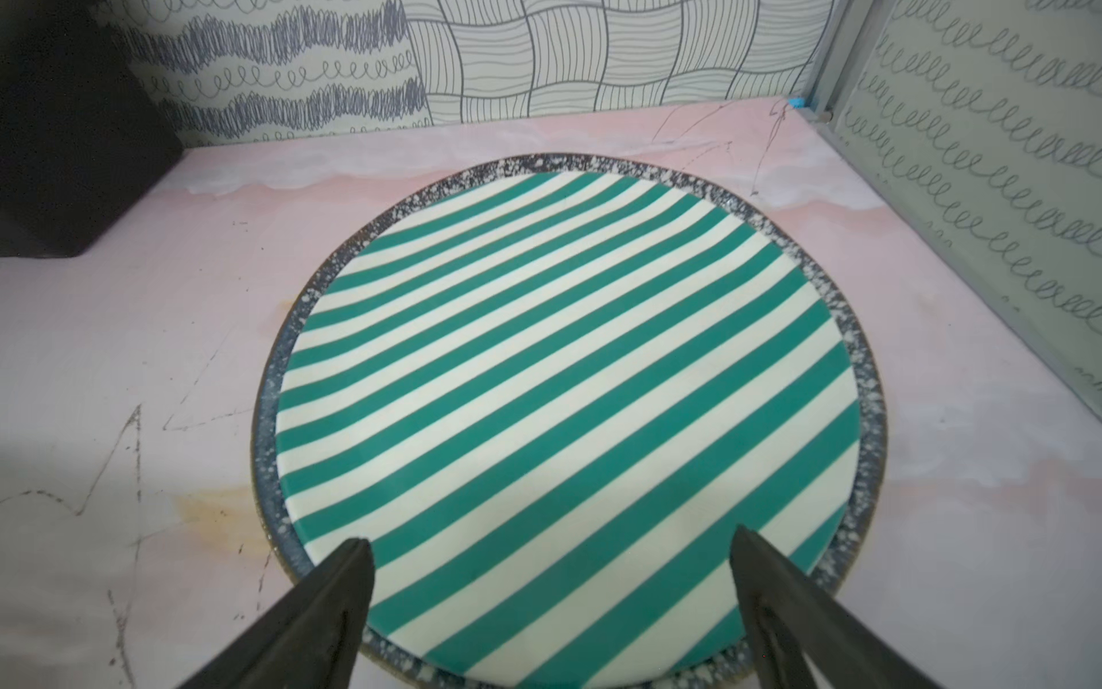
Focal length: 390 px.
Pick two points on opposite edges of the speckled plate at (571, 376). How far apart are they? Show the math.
True size ≈ 25.1 cm
Opposite edges: (256, 415), (883, 427)
Apparent size = √((883 − 256)² + (427 − 415)²) = 627 px
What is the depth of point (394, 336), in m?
0.20
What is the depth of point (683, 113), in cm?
34.7
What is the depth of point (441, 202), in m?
0.26
